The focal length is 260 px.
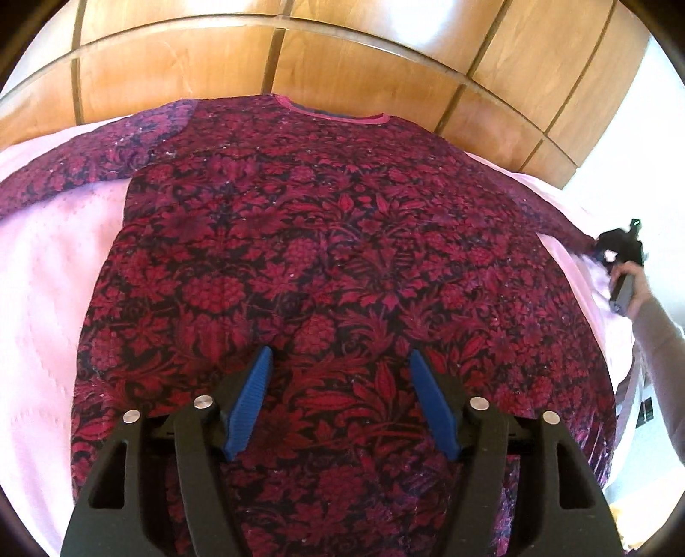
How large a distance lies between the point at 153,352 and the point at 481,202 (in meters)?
0.29

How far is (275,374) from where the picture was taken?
0.306 ft

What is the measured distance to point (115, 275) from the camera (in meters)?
0.09

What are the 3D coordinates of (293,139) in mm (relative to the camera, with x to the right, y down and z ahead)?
(-42, -128, 203)

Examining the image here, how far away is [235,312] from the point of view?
103 millimetres

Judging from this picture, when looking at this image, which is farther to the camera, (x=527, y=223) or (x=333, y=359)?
(x=527, y=223)

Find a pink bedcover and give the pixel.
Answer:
(52, 300)

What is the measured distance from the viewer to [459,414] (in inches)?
2.72

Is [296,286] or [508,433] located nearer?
[508,433]

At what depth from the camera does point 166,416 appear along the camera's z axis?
65 millimetres

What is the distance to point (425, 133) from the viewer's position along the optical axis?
336 mm

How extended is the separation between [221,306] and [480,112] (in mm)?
666

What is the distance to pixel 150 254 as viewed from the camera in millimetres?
102

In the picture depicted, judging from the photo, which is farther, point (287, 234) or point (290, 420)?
point (287, 234)

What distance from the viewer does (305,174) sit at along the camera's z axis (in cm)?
16.9

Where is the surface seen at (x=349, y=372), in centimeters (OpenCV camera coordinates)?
(0.3, 3.4, 9.9)

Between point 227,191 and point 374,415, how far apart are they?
5.53 inches

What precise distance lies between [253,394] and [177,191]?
0.400 feet
